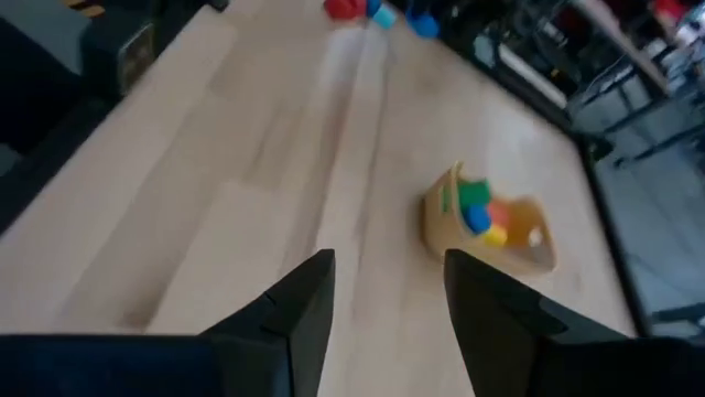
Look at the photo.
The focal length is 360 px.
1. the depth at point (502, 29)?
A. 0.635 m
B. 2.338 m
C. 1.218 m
A
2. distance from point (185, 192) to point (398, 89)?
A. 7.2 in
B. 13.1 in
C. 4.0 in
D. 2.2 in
B
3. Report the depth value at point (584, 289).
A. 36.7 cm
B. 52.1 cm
B
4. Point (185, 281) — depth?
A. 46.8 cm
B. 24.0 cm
B
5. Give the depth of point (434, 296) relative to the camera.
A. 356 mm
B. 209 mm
A
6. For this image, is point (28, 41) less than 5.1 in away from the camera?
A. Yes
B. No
B
